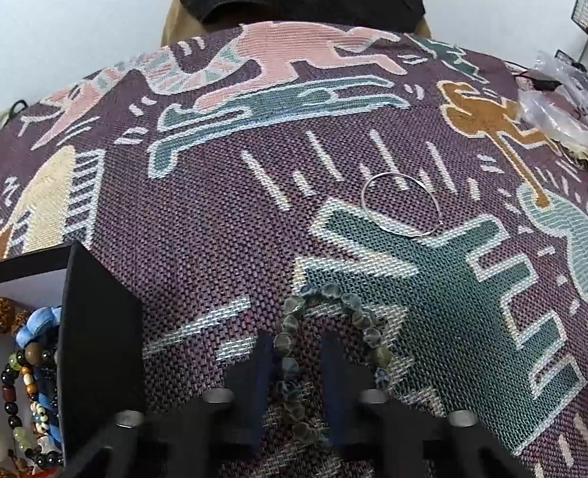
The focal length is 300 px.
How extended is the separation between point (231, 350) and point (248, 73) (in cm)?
25.6

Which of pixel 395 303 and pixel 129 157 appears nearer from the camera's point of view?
pixel 395 303

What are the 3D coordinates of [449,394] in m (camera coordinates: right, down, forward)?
(0.072, 0.070, 0.109)

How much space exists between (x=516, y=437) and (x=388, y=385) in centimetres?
8.3

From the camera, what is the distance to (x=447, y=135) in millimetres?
213

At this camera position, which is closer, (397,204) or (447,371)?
(447,371)

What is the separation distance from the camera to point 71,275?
0.075 metres

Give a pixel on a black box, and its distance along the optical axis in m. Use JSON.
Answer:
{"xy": [99, 342], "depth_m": 0.083}

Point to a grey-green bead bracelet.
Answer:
(330, 294)

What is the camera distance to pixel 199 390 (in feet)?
0.363

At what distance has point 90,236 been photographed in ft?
0.505

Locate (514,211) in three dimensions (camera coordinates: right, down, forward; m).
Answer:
(0.159, -0.024, 0.171)

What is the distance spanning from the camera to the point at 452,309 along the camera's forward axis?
132mm

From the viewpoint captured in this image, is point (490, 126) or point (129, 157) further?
point (490, 126)

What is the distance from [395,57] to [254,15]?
261mm

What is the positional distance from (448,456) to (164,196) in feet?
0.608

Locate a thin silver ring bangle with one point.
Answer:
(402,205)

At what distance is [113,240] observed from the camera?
0.152 metres

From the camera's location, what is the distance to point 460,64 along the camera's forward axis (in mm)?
312

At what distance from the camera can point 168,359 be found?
11.7 centimetres
